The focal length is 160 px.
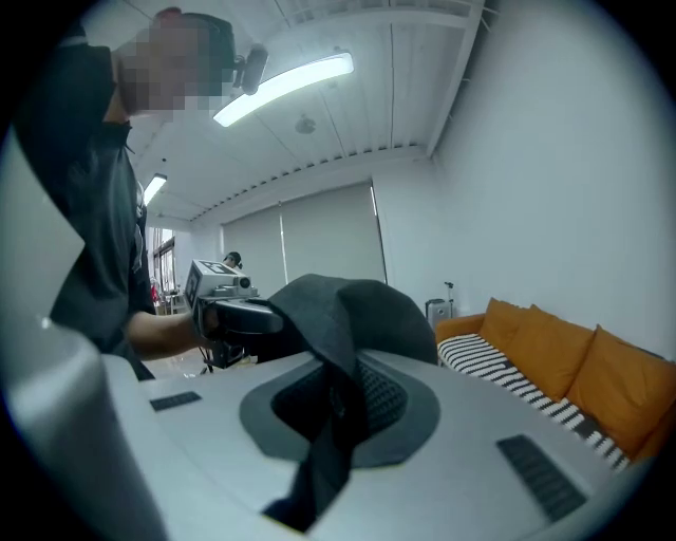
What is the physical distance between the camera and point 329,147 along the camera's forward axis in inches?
74.67

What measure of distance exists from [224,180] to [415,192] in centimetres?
302.2

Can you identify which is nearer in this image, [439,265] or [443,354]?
[443,354]

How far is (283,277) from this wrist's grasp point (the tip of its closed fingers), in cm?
277.8

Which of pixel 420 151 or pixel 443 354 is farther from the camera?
pixel 420 151

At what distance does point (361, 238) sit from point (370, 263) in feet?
1.322

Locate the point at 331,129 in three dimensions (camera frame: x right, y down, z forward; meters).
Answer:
(-0.127, -1.684, 1.573)

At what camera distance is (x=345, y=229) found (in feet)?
7.955

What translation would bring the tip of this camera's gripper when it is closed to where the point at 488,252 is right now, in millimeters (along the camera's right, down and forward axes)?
(1473, -217, 1153)

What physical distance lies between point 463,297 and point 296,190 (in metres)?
3.015

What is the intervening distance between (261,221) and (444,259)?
10.302 ft

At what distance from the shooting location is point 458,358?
89.6 centimetres

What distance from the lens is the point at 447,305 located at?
5.819ft

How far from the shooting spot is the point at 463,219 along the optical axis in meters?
1.635

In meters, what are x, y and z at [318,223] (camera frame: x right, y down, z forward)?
(-0.377, -0.732, 2.528)

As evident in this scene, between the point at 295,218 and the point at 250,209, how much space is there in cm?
102.1

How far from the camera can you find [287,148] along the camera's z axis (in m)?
1.789

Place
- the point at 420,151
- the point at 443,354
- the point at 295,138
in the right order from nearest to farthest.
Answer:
the point at 443,354, the point at 295,138, the point at 420,151

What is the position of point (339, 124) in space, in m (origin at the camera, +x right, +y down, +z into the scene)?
(-0.024, -1.698, 1.502)

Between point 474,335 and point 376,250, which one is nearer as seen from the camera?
point 474,335

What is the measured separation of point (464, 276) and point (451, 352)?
125.9cm

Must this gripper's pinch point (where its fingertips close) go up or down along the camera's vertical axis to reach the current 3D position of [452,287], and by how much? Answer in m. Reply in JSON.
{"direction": "down", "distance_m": 0.191}

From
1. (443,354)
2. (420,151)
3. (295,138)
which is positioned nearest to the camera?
(443,354)

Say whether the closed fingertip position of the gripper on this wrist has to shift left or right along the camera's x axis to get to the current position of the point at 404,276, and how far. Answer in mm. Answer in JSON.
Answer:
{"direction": "right", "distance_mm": 848}

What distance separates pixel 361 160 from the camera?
2.090m

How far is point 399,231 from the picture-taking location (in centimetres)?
208.0

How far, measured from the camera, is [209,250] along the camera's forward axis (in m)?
2.930
